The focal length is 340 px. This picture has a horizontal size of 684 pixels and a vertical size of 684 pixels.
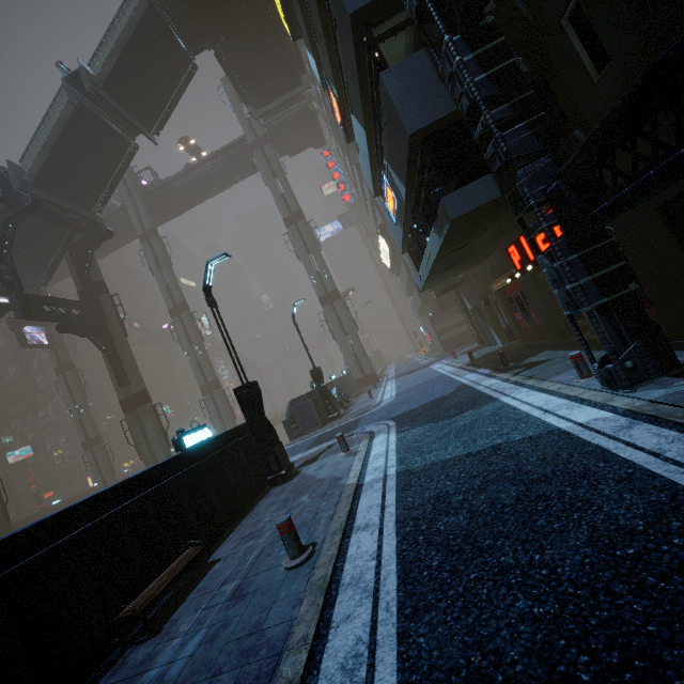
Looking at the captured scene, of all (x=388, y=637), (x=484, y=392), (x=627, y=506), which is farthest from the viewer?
(x=484, y=392)

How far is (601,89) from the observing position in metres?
5.96

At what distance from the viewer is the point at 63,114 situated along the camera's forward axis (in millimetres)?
20547

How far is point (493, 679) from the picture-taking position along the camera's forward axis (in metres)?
2.16

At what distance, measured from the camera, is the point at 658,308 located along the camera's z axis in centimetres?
688

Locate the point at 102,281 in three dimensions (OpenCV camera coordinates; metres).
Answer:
(-18.36, -4.62, 26.17)

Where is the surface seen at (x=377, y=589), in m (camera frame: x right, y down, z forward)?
(0.36, 2.52, 3.48)

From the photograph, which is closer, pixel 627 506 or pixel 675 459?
pixel 627 506

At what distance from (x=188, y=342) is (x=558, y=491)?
124 ft

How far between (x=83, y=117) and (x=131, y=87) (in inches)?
138

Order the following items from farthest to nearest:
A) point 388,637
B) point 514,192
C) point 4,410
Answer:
1. point 4,410
2. point 514,192
3. point 388,637

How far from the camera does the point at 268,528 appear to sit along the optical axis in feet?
21.7

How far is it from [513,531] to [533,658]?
136 cm

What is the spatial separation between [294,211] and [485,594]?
36152mm

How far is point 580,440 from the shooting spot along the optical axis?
182 inches

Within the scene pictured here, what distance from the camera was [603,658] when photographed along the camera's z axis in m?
2.00

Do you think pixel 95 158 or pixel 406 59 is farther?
pixel 95 158

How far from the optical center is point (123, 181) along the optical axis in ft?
124

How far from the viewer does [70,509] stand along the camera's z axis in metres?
5.00

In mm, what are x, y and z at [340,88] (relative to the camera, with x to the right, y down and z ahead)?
(-61, -9672, 13031)

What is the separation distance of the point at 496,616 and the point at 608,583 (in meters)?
0.83

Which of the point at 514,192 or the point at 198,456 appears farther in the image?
the point at 198,456

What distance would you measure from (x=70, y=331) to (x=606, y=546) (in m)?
28.4
